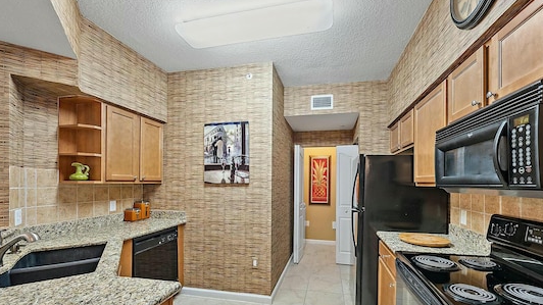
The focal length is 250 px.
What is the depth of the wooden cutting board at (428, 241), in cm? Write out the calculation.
Opposite edges: (398, 237), (451, 243)
Real size ≈ 39.1 cm
Size in the image = √((451 - 398)² + (243 - 237)²) = 53 px
Depth = focal length · real size / size in the image = 250 · 39.1 / 53 = 184.4 cm
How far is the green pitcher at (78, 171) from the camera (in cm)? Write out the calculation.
Opposite edges: (69, 176), (89, 176)
Real size ≈ 18.3 cm
Size in the image = 89 - 69 = 20 px
Depth = focal length · real size / size in the image = 250 · 18.3 / 20 = 228.8 cm
